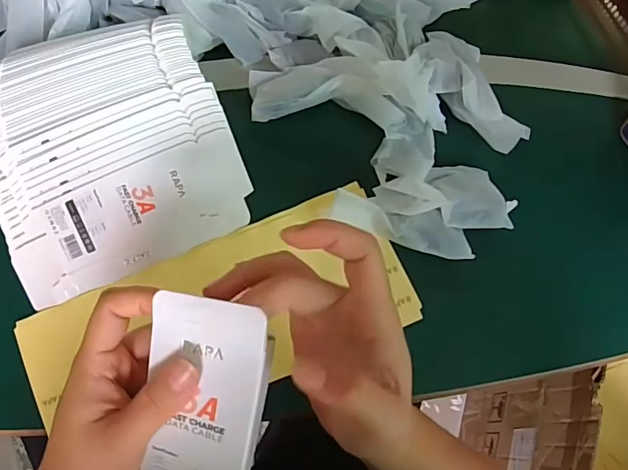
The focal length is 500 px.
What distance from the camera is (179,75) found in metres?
0.386

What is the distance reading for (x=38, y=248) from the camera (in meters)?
0.352

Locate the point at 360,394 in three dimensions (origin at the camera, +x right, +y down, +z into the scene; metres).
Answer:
(0.024, 0.071, 0.218)

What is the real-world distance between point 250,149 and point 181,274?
132mm

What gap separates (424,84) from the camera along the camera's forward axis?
1.352 ft

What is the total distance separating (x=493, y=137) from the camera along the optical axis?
459mm

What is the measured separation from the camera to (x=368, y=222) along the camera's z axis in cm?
40.3

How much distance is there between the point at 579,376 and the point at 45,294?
2.550 feet

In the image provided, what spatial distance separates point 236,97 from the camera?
46.2 cm

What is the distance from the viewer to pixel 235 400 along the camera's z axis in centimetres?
22.9

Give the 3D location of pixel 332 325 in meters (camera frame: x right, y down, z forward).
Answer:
(0.010, 0.047, 0.258)

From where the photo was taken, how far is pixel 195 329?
0.232 meters

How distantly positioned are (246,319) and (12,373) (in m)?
0.263

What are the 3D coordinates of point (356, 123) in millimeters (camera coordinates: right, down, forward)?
(44, -104, 457)

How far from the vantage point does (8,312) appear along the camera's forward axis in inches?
13.79
